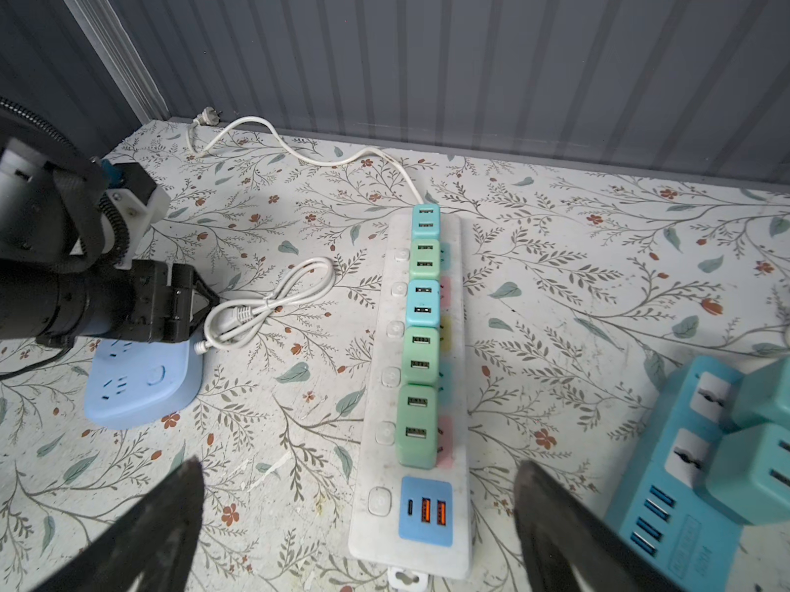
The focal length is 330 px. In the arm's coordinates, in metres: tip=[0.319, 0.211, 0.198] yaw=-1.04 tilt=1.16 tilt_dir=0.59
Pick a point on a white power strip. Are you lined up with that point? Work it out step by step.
White power strip: at (384, 399)
Going straight down, the gripper lands at: (387, 533)
Gap right in the image ≈ 0.003 m
Gap up in the image ≈ 0.082 m
Image right, in the arm's axes = (cos(yaw), sin(yaw)) = (cos(-1.04), sin(-1.04)) = (0.506, -0.862)
Image up, in the arm's axes = (-sin(yaw), cos(yaw)) = (0.862, 0.506)
Move = gap right × image right + gap up × image up = 0.003 × (0.506, -0.862) + 0.082 × (0.862, 0.506) = (0.072, 0.039) m
Goal = tip + move = (0.319, 0.211) + (0.072, 0.039) = (0.391, 0.250) m
Length of the move = √(0.072² + 0.039²) = 0.082 m
Lined up (within 0.02 m)? 0.082 ≥ 0.02, so no
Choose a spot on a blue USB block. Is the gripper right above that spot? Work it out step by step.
Blue USB block: at (426, 510)
Going straight down, the gripper lands at: (387, 533)
Gap right in the image ≈ 0.025 m
Gap up in the image ≈ 0.012 m
Image right, in the arm's axes = (cos(yaw), sin(yaw)) = (cos(-1.04), sin(-1.04)) = (0.506, -0.862)
Image up, in the arm's axes = (-sin(yaw), cos(yaw)) = (0.862, 0.506)
Move = gap right × image right + gap up × image up = 0.025 × (0.506, -0.862) + 0.012 × (0.862, 0.506) = (0.023, -0.015) m
Goal = tip + move = (0.319, 0.211) + (0.023, -0.015) = (0.342, 0.196) m
Length of the move = √(0.023² + (-0.015)²) = 0.027 m
Lined up (within 0.02 m)? 0.027 ≥ 0.02, so no
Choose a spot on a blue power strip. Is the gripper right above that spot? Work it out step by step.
Blue power strip: at (682, 461)
Going straight down, the gripper lands at: (387, 533)
Gap right in the image ≈ 0.194 m
Gap up in the image ≈ 0.034 m
Image right, in the arm's axes = (cos(yaw), sin(yaw)) = (cos(-1.04), sin(-1.04)) = (0.506, -0.862)
Image up, in the arm's axes = (-sin(yaw), cos(yaw)) = (0.862, 0.506)
Move = gap right × image right + gap up × image up = 0.194 × (0.506, -0.862) + 0.034 × (0.862, 0.506) = (0.127, -0.150) m
Goal = tip + move = (0.319, 0.211) + (0.127, -0.150) = (0.446, 0.061) m
Length of the move = √(0.127² + (-0.150)²) = 0.197 m
Lined up (within 0.02 m)? 0.197 ≥ 0.02, so no
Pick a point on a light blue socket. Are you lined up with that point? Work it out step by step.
Light blue socket: at (143, 389)
Going straight down, the gripper lands at: (387, 533)
Gap right in the image ≈ -0.214 m
Gap up in the image ≈ 0.104 m
Image right, in the arm's axes = (cos(yaw), sin(yaw)) = (cos(-1.04), sin(-1.04)) = (0.506, -0.862)
Image up, in the arm's axes = (-sin(yaw), cos(yaw)) = (0.862, 0.506)
Move = gap right × image right + gap up × image up = -0.214 × (0.506, -0.862) + 0.104 × (0.862, 0.506) = (-0.019, 0.237) m
Goal = tip + move = (0.319, 0.211) + (-0.019, 0.237) = (0.300, 0.448) m
Length of the move = √((-0.019)² + 0.237²) = 0.238 m
Lined up (within 0.02 m)? 0.238 ≥ 0.02, so no
